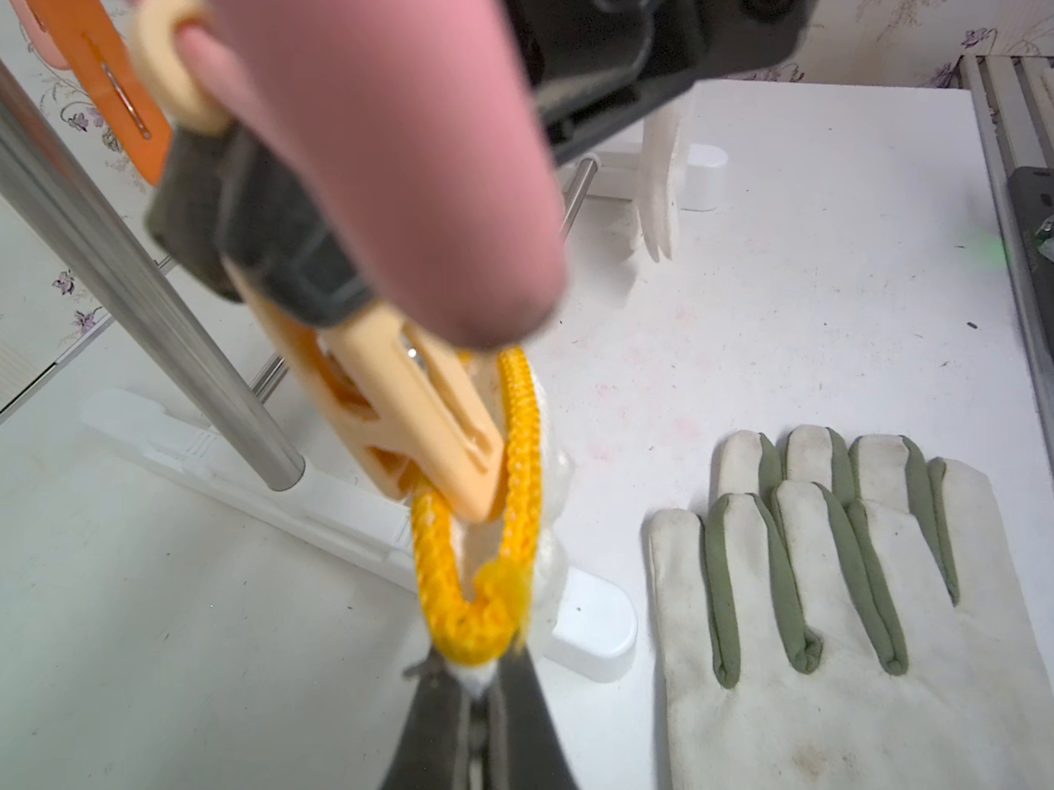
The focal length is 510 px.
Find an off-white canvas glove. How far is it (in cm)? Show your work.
Location: (853, 668)
Opposite edges: (655, 611), (1025, 611)
Size in pixels = 1025 - 655 = 370 px
Real size ~ 17.2 cm
Depth = focal length * real size / size in pixels = 510 * 17.2 / 370 = 23.7 cm
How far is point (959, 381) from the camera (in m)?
0.33
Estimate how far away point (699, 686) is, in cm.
23.6
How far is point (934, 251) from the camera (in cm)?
39.6
